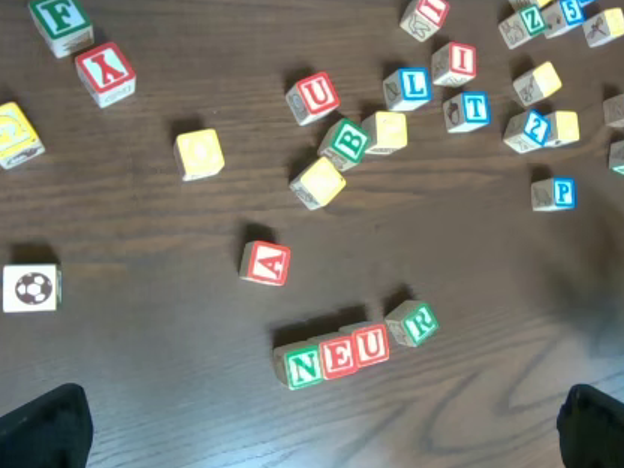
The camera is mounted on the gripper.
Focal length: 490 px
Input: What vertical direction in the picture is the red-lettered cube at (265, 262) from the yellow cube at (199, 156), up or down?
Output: down
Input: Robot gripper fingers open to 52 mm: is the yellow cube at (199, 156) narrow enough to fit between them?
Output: yes
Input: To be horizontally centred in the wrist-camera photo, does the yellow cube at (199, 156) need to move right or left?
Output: right
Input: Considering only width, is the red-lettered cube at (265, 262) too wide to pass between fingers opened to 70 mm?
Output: no
